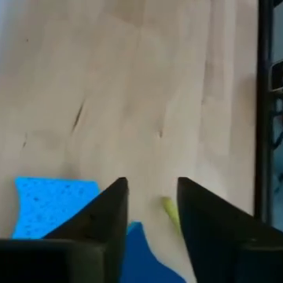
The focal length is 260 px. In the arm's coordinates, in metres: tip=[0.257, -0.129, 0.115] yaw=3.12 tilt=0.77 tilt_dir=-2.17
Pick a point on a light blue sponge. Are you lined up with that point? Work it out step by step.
Light blue sponge: pixel (52, 206)
Spot straight below the gripper: (65, 202)
Gap right in the picture ≈ -0.014 m
Gap up in the picture ≈ -0.003 m
Picture right, in the arm's axes = (cos(yaw), sin(yaw)) = (cos(3.12), sin(3.12)) = (-1.000, 0.022)
Picture up, in the arm's axes = (-sin(yaw), cos(yaw)) = (-0.022, -1.000)
Move = gap right * picture right + gap up * picture up = -0.014 * (-1.000, 0.022) + (-0.003) * (-0.022, -1.000) = (0.014, 0.003) m
Goal = tip + move = (0.257, -0.129) + (0.014, 0.003) = (0.271, -0.126) m
Length of the move = sqrt(0.014^2 + 0.003^2) = 0.014 m
Lined up (within 0.02 m)? 0.014 < 0.02, so yes
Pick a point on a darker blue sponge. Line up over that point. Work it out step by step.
Darker blue sponge: pixel (142, 256)
Spot straight below the gripper: (65, 202)
Gap right in the picture ≈ 0.070 m
Gap up in the picture ≈ -0.045 m
Picture right, in the arm's axes = (cos(yaw), sin(yaw)) = (cos(3.12), sin(3.12)) = (-1.000, 0.022)
Picture up, in the arm's axes = (-sin(yaw), cos(yaw)) = (-0.022, -1.000)
Move = gap right * picture right + gap up * picture up = 0.070 * (-1.000, 0.022) + (-0.045) * (-0.022, -1.000) = (-0.069, 0.047) m
Goal = tip + move = (0.257, -0.129) + (-0.069, 0.047) = (0.188, -0.082) m
Length of the move = sqrt((-0.069)^2 + 0.047^2) = 0.083 m
Already lined up (within 0.02 m)? 0.083 >= 0.02, so no
